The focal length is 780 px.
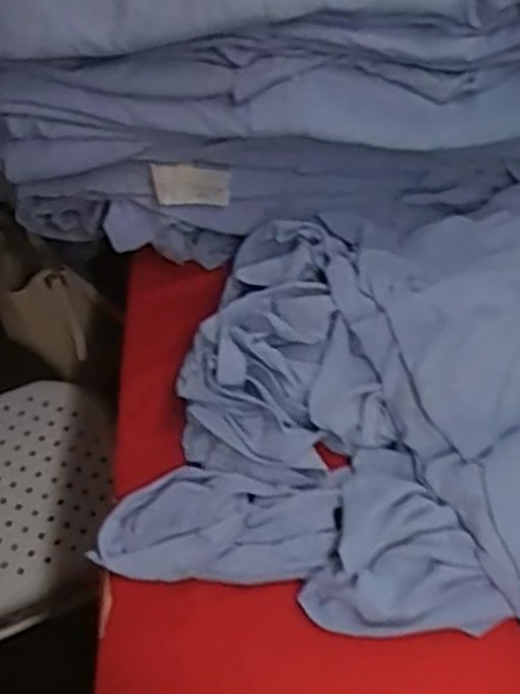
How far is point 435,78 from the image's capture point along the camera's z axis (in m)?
0.633

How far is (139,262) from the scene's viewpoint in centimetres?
75.6

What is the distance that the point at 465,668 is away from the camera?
1.765 ft

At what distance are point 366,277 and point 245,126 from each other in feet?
0.520

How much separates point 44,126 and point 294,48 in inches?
8.69

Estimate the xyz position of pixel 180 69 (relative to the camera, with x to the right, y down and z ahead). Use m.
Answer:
(-0.062, -0.223, 0.632)

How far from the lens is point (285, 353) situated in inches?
25.53

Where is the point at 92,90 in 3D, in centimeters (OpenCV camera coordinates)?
(-13.5, -21.0, 64.6)

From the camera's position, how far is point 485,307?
0.582 metres

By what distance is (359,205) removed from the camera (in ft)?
2.458

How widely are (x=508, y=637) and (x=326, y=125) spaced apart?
1.367 ft

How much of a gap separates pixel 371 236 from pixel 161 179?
19.4 cm

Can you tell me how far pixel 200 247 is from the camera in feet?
2.478

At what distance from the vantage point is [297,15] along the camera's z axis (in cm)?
58.5

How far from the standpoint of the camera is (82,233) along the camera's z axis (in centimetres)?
79.5

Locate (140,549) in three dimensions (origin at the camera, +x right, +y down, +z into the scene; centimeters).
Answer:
(-9.0, 15.5, 60.6)

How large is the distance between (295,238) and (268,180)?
6.3 centimetres

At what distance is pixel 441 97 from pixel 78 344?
1.811ft
